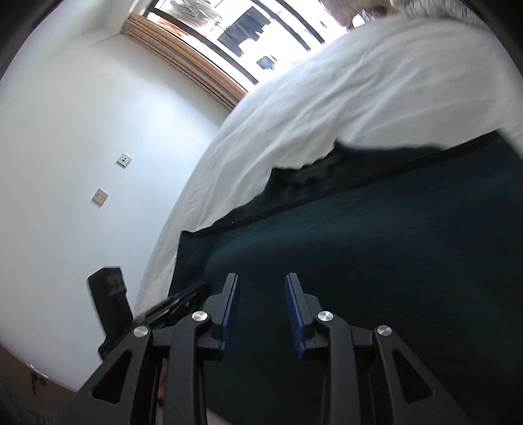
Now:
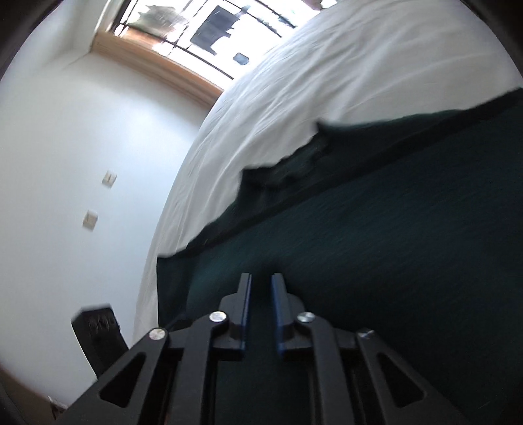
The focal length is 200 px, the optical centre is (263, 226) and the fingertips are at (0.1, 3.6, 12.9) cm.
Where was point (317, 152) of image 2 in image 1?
[332, 164]
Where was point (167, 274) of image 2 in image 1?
[188, 246]
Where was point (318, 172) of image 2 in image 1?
[333, 178]
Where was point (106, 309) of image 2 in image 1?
[118, 270]
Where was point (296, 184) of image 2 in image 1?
[315, 184]
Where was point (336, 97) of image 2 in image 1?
[354, 122]
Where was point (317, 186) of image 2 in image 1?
[330, 187]
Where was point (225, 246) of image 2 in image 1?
[250, 227]
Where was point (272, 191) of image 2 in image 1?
[296, 186]
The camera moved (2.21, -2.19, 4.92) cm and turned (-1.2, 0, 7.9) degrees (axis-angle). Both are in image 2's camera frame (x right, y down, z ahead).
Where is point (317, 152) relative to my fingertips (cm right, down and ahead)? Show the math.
Same point in image 1: (332, 164)
Lens distortion: small
With the camera's turn undone = (332, 164) rotated by (1.2, 0, -7.9) degrees = (323, 150)
Parallax in x = 323 - 317 = 6 px, too small to triangulate
Estimated depth ~ 14.5 cm
Right of the camera ~ 4.2 cm
Down from the camera ~ -5.8 cm
Offset = (right, down, depth) - fingertips = (4.2, -5.8, 14.5) - (0.1, 3.6, 12.9) = (4.1, -9.4, 1.6) cm
Between the fingers? no
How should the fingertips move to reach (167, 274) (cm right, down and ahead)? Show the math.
Same point in image 1: (188, 246)
Lens distortion: too large to triangulate
Estimated depth ~ 24.5 cm
Right of the camera ~ -13.2 cm
Down from the camera ~ 6.6 cm
Offset = (right, down, depth) - fingertips = (-13.2, 6.6, 24.5) - (0.1, 3.6, 12.9) = (-13.3, 3.0, 11.6) cm
Between the fingers? no
